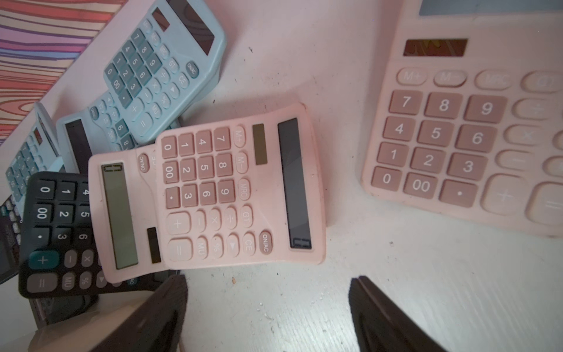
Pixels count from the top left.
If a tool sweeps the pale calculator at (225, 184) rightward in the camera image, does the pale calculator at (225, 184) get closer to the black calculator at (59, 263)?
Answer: no
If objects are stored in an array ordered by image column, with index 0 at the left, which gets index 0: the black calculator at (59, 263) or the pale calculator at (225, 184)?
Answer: the black calculator
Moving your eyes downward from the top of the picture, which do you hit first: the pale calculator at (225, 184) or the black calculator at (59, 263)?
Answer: the pale calculator
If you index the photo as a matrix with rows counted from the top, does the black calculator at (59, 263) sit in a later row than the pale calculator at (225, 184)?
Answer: yes
